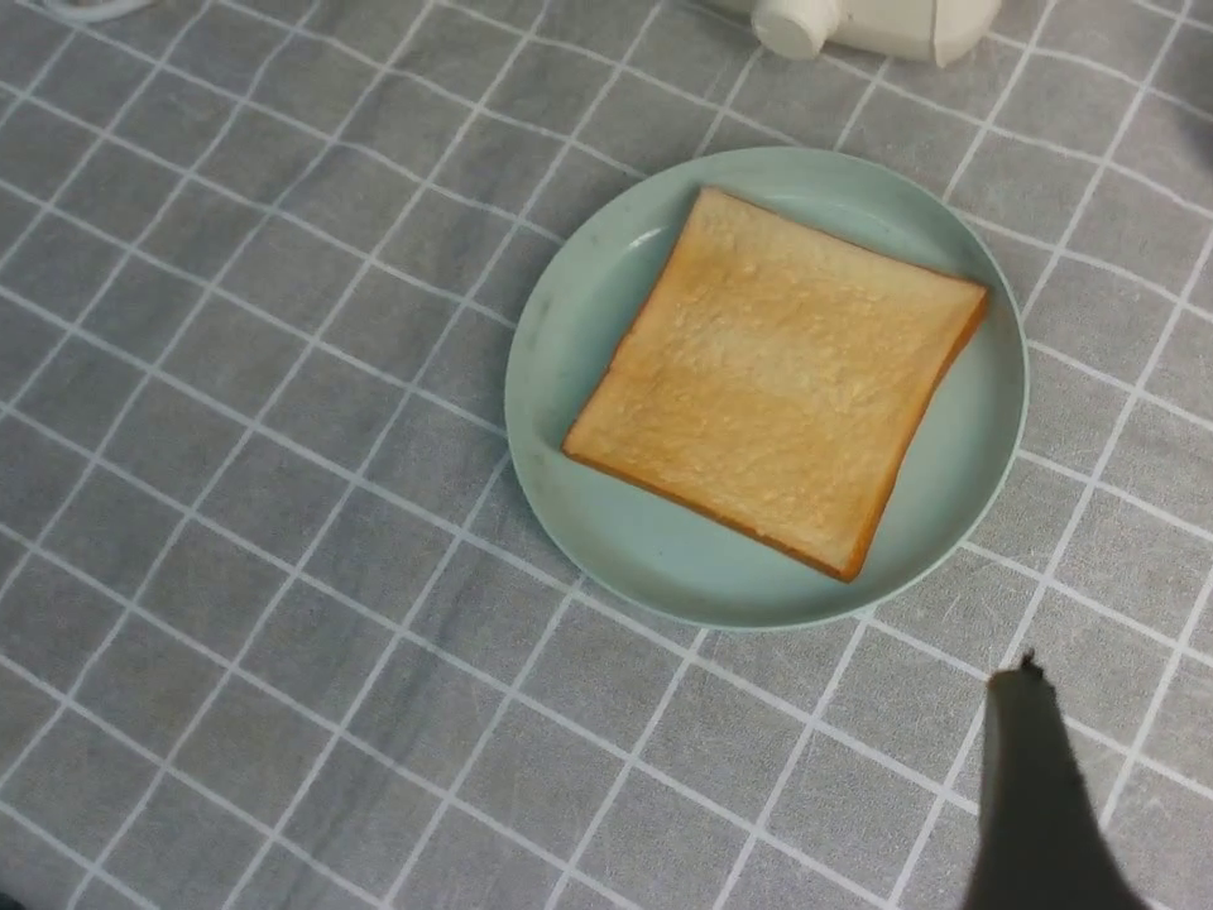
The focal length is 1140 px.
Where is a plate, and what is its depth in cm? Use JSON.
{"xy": [684, 566], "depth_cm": 40.4}
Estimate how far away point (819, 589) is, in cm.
39.5
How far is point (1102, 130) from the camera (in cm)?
44.4
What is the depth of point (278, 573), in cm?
42.1
